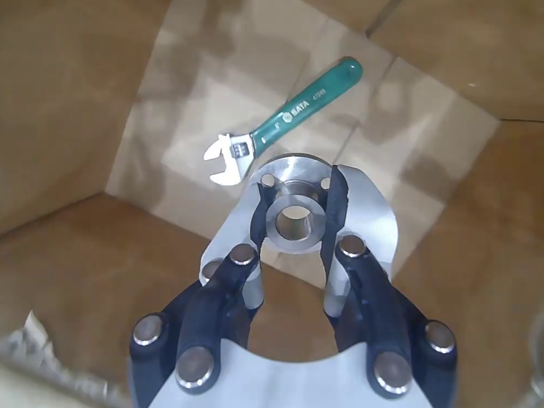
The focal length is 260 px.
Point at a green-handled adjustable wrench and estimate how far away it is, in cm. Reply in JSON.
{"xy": [282, 122], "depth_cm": 22.2}
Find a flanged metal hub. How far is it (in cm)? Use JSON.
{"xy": [293, 225], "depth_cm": 13.1}
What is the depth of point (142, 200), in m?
0.244
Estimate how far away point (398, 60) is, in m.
0.215
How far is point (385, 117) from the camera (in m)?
0.230
